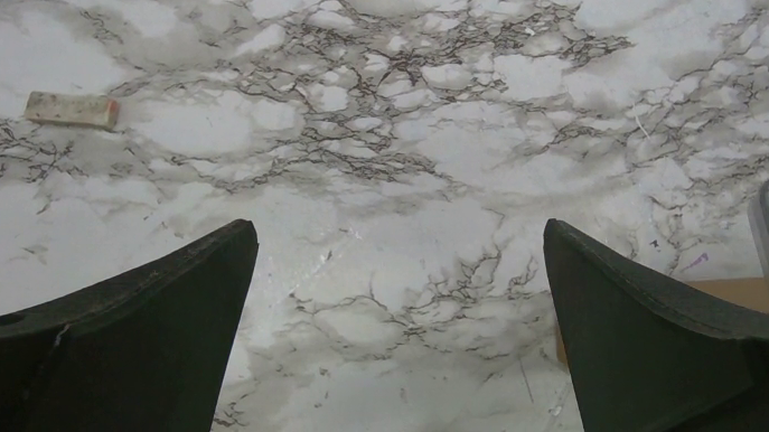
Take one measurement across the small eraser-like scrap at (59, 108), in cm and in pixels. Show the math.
Real size ~ 5.9 cm
Opposite edges: (26, 105), (117, 114)
Apparent size = sqrt((117 - 26)**2 + (114 - 105)**2) = 91 px
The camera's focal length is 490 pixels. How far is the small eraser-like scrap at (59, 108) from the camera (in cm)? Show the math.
Depth = focal length * real size / apparent size = 490 * 5.9 / 91 = 31.8 cm
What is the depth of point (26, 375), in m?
0.06
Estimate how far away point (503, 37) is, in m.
0.40
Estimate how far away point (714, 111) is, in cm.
40.1
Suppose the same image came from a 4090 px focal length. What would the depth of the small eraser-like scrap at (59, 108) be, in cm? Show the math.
Depth = focal length * real size / apparent size = 4090 * 5.9 / 91 = 265.2 cm
